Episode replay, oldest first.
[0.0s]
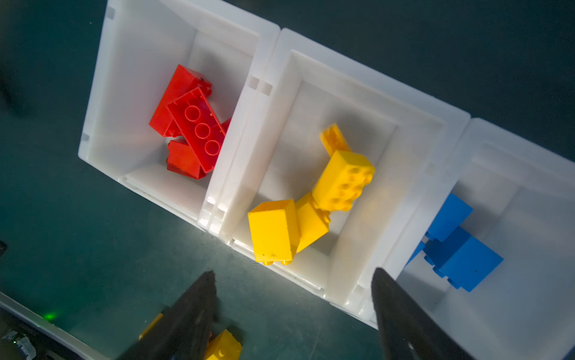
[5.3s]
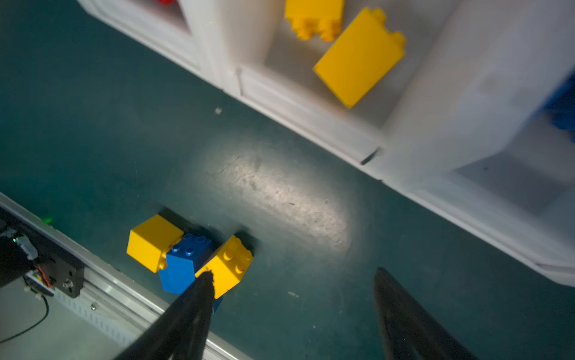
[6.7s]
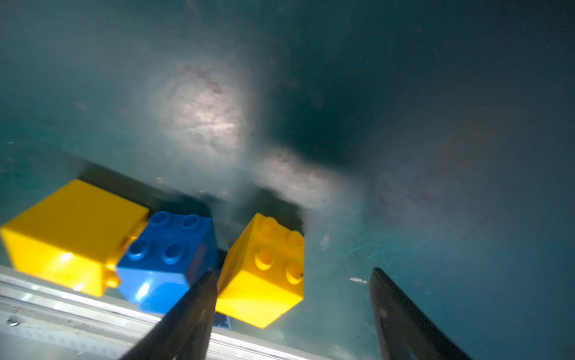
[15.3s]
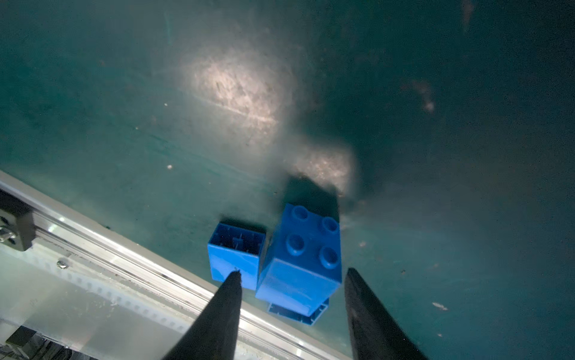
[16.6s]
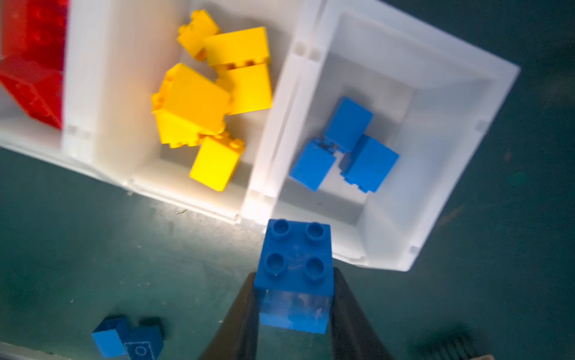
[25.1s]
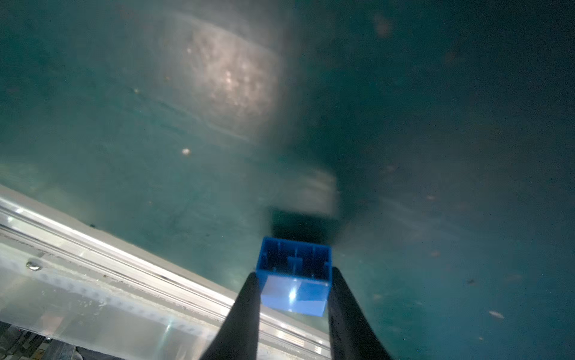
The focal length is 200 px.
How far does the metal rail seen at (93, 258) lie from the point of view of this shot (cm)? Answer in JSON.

{"value_cm": 14.9}

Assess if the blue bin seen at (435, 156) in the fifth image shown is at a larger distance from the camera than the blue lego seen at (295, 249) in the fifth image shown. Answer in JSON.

{"value": true}

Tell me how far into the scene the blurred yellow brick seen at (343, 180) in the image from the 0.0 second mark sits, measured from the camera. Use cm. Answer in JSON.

{"value_cm": 15.6}

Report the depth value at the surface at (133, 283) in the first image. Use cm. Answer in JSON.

{"value_cm": 27.9}

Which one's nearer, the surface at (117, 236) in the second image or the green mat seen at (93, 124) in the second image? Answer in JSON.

{"value": "green mat seen at (93, 124) in the second image"}

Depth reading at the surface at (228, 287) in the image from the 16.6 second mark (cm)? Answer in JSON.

{"value_cm": 25.2}

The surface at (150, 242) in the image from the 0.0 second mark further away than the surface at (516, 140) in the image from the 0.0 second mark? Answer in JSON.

{"value": true}

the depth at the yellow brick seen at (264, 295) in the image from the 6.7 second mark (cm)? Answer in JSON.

{"value_cm": 8.9}

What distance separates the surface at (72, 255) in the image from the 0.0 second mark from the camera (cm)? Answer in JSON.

{"value_cm": 28.9}

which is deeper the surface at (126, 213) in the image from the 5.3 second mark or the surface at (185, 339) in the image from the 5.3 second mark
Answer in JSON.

{"value": "surface at (126, 213) in the image from the 5.3 second mark"}

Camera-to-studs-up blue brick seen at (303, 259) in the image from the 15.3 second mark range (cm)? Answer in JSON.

{"value_cm": 8.8}

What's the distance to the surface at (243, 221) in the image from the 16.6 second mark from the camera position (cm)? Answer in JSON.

{"value_cm": 14.9}

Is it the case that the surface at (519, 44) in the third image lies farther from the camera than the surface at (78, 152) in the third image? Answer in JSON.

{"value": false}

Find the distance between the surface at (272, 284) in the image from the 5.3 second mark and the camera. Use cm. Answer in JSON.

{"value_cm": 21.9}

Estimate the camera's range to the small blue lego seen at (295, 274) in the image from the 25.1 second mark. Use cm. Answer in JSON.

{"value_cm": 8.4}

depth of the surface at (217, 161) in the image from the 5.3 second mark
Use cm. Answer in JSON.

{"value_cm": 19.3}

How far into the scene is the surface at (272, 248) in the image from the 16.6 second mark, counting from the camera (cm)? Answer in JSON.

{"value_cm": 8.9}

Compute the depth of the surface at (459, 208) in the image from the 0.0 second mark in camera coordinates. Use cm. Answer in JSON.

{"value_cm": 17.9}

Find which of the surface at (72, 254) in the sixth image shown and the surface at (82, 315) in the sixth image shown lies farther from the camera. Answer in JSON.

{"value": "surface at (82, 315) in the sixth image shown"}

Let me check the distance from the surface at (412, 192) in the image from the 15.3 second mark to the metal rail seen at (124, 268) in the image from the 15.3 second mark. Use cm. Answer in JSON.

{"value_cm": 24.8}

